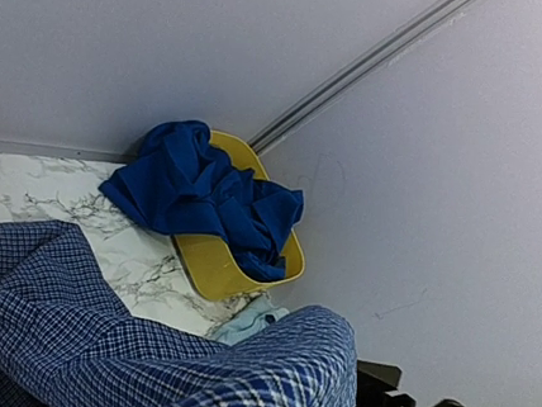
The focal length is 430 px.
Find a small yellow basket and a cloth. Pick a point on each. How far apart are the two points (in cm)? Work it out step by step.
Small yellow basket: at (209, 263), depth ≈ 68.9 cm
Cloth: at (181, 187), depth ≈ 63.8 cm
Difference in the image plane ≈ 12.6 cm
Depth difference = 68.9 - 63.8 = 5.1 cm
Total distance = √(difference in the image plane² + depth difference²) = √(12.6² + 5.1²) = 13.6 cm
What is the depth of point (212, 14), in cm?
54.5
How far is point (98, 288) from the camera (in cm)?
55.5
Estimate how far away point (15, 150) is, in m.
0.560
